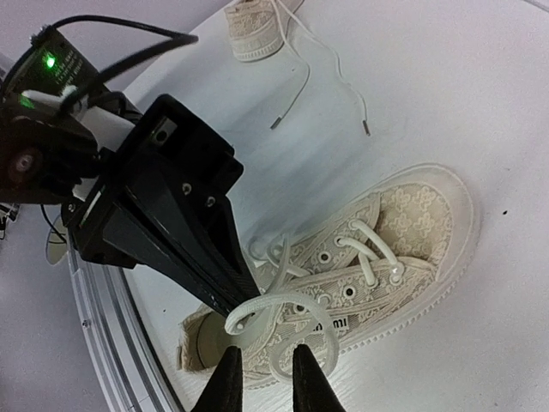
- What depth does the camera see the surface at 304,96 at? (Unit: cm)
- 33.1cm.
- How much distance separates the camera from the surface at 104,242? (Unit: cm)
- 13.9cm.
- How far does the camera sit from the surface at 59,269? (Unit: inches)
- 15.0in.
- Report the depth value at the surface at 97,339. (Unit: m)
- 0.290m.
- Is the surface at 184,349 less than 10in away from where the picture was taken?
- Yes.
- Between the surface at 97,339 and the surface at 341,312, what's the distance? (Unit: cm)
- 29.2cm.
